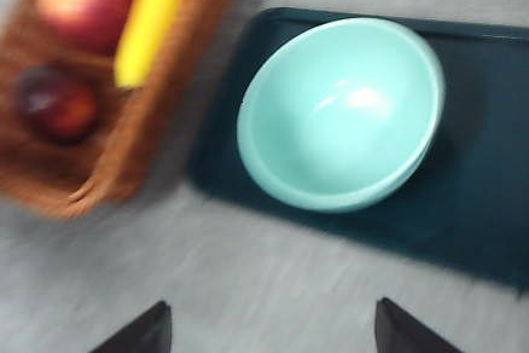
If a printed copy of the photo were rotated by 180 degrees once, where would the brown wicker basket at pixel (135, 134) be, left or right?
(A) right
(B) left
(A) right

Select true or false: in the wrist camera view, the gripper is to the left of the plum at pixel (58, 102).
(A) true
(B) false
(B) false

